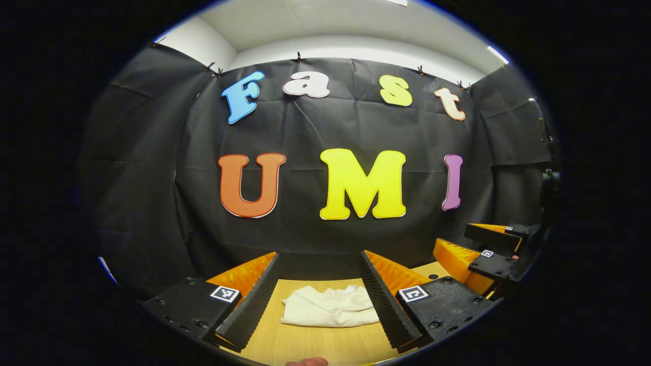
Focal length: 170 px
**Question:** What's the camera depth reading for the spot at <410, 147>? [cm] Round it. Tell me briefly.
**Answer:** Estimated at 62 centimetres.

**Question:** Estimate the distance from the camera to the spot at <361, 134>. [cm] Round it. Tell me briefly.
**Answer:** Roughly 61 centimetres from the viewpoint.

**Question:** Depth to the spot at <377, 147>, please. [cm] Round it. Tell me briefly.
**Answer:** Roughly 61 centimetres.

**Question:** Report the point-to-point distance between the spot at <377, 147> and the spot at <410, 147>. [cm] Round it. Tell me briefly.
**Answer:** Roughly 16 centimetres in a straight line.

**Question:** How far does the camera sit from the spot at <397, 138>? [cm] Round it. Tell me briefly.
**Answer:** 62 centimetres.

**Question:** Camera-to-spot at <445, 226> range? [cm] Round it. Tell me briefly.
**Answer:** About 59 centimetres from the camera.

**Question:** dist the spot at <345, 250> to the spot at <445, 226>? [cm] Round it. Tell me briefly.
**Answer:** Just about 50 centimetres.

